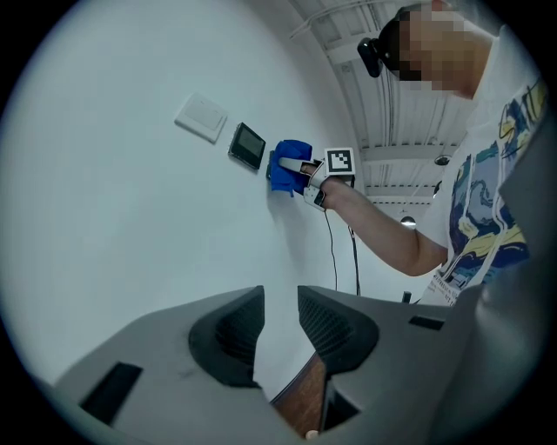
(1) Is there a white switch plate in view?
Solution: Yes.
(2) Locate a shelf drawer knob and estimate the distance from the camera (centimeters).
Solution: Not in this picture.
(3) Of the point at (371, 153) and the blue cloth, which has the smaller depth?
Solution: The blue cloth.
